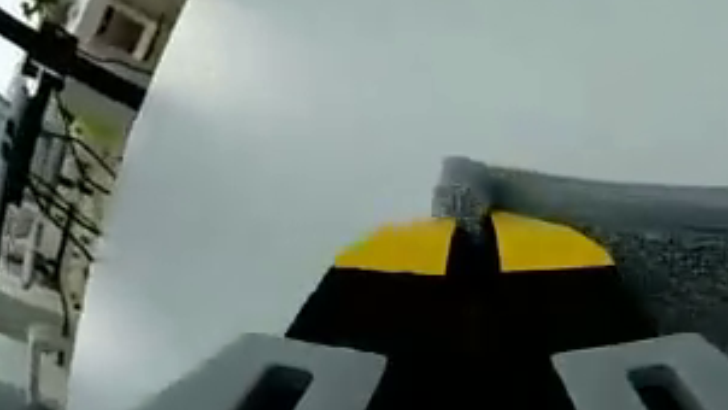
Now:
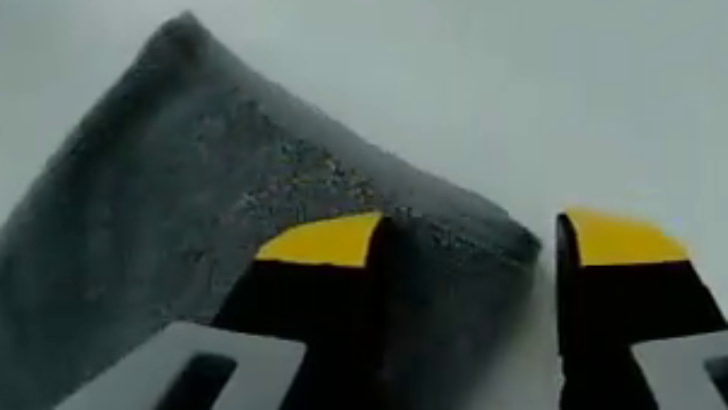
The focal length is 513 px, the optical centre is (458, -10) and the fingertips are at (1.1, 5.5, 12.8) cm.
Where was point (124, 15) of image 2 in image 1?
[297, 154]
